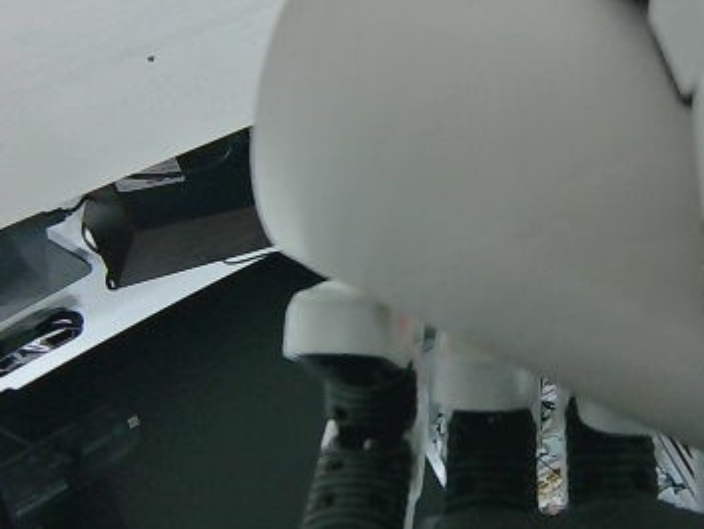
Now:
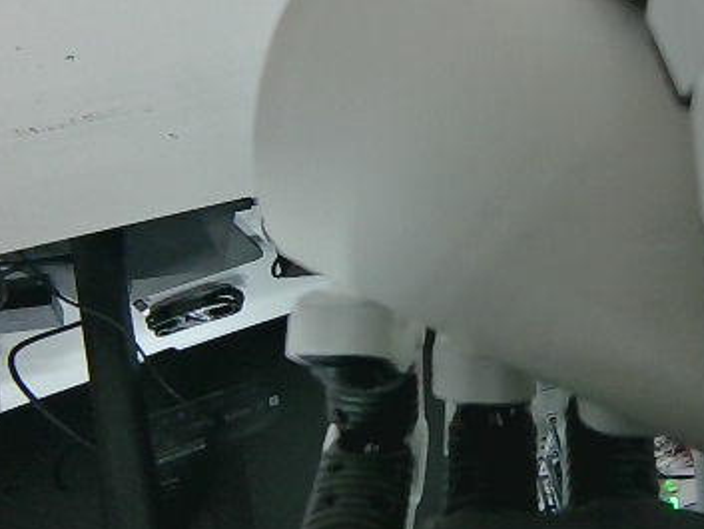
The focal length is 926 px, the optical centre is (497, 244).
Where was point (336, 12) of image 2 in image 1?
moved
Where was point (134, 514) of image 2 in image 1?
out of view
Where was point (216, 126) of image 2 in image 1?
out of view
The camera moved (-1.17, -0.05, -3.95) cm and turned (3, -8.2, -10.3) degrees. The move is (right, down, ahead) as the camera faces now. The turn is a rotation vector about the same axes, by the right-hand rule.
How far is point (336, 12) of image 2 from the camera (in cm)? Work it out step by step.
Same point in image 1: it moved, so can't triangulate
Estimated depth ≈ 11.9 cm
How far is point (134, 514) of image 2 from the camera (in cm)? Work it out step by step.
Same point in image 1: out of view, so can't triangulate
Estimated depth ≈ 74.3 cm
